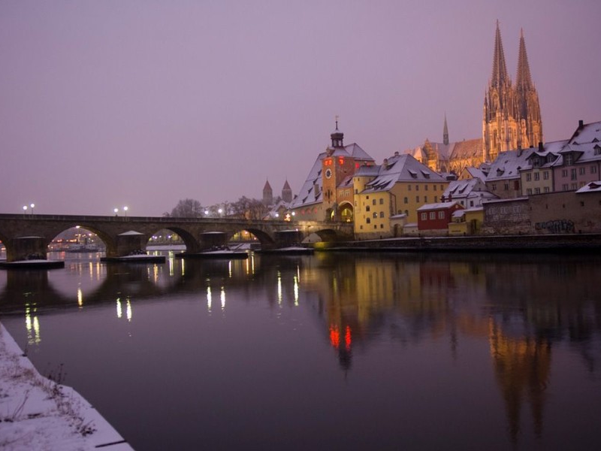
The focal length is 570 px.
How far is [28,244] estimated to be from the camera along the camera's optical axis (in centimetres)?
6022

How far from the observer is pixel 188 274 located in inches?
1838

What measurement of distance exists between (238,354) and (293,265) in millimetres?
39316

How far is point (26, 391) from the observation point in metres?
9.47

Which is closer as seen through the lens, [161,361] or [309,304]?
[161,361]

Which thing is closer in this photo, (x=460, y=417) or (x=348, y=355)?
(x=460, y=417)

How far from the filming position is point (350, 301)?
25.7 metres

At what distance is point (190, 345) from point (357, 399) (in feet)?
23.7

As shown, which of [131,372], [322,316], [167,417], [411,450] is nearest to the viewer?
[411,450]

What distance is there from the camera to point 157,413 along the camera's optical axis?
10.7m

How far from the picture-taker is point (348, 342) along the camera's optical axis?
16.5 m

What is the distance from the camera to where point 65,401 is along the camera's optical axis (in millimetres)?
9170

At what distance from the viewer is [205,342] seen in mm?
17313

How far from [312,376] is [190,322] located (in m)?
9.14

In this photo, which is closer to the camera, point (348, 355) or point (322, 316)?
point (348, 355)

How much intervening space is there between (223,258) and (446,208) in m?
29.8

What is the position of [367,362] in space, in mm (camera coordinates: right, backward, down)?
(1659, -14010, 3386)

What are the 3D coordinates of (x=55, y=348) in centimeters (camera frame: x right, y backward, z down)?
(-725, -1672, 364)

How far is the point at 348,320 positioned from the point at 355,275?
783 inches

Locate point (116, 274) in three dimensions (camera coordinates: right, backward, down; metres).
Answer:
(-15.94, -48.80, 4.26)

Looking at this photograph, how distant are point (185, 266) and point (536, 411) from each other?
51.3m

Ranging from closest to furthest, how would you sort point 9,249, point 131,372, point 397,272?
point 131,372 < point 397,272 < point 9,249

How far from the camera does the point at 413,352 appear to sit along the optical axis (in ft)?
49.1
